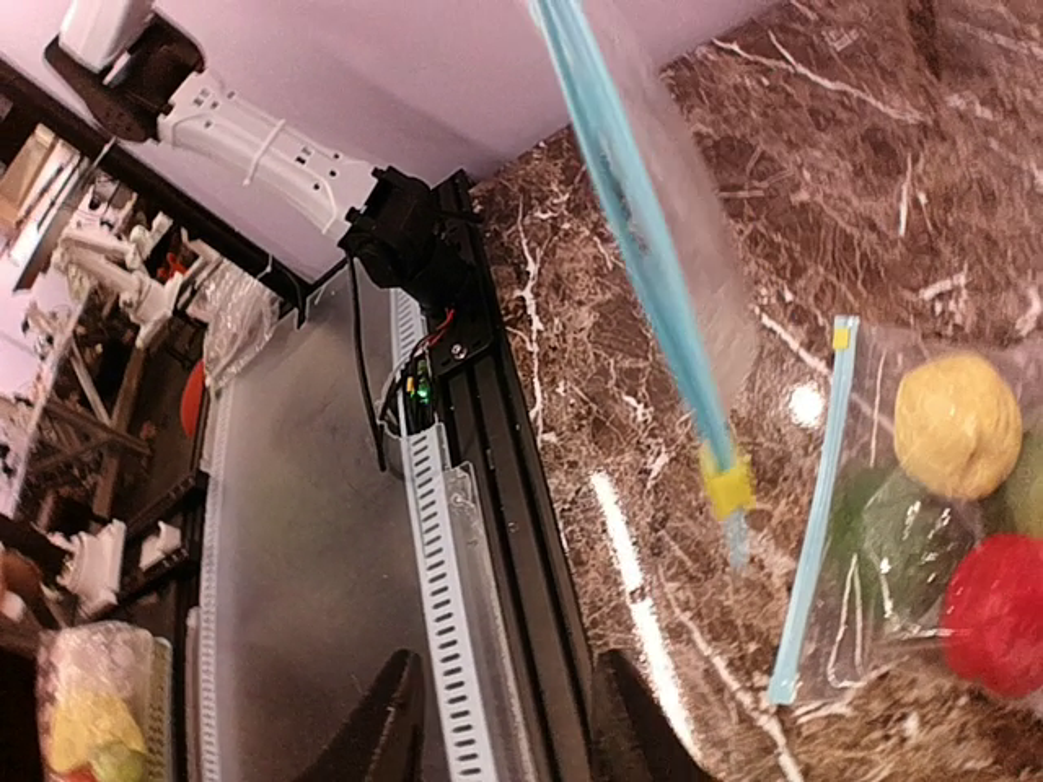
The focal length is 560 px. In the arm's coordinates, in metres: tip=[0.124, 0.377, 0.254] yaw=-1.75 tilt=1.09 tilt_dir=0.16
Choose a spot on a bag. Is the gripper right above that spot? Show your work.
Bag: pixel (921, 557)
Where the gripper would land: (742, 672)
Error right in the picture ≈ 0.103 m
Error up in the picture ≈ 0.034 m
Picture right, in the arm's axes = (cos(yaw), sin(yaw)) = (cos(-1.75), sin(-1.75)) = (-0.178, -0.984)
Picture up, in the arm's axes = (-sin(yaw), cos(yaw)) = (0.984, -0.178)
Move = error right · picture right + error up · picture up = 0.103 · (-0.178, -0.984) + 0.034 · (0.984, -0.178) = (0.015, -0.107) m
New position = tip + move = (0.124, 0.377) + (0.015, -0.107) = (0.139, 0.270) m
Length of the move = √(0.015² + (-0.107)²) = 0.108 m
Lined up (within 0.02 m)? 0.108 ≥ 0.02, so no
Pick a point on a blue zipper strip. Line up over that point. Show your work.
Blue zipper strip: pixel (787, 660)
Where the gripper would land: (742, 672)
Error right in the picture ≈ 0.030 m
Error up in the picture ≈ 0.002 m
Picture right, in the arm's axes = (cos(yaw), sin(yaw)) = (cos(-1.75), sin(-1.75)) = (-0.178, -0.984)
Picture up, in the arm's axes = (-sin(yaw), cos(yaw)) = (0.984, -0.178)
Move = error right · picture right + error up · picture up = 0.030 · (-0.178, -0.984) + 0.002 · (0.984, -0.178) = (-0.003, -0.030) m
New position = tip + move = (0.124, 0.377) + (-0.003, -0.030) = (0.121, 0.347) m
Length of the move = √((-0.003)² + (-0.030)²) = 0.030 m
Lined up to begin with (within 0.02 m)? 0.030 ≥ 0.02, so no
